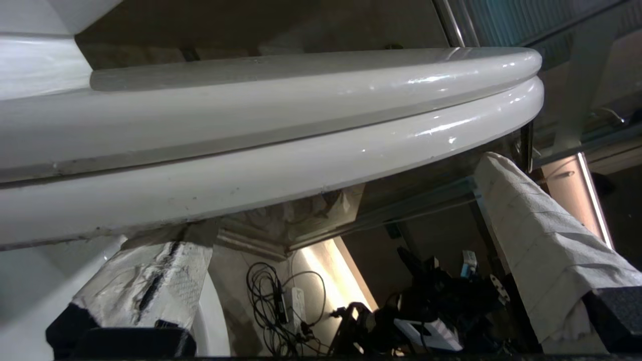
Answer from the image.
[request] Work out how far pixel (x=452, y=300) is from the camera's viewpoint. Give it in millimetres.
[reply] ~644 millimetres
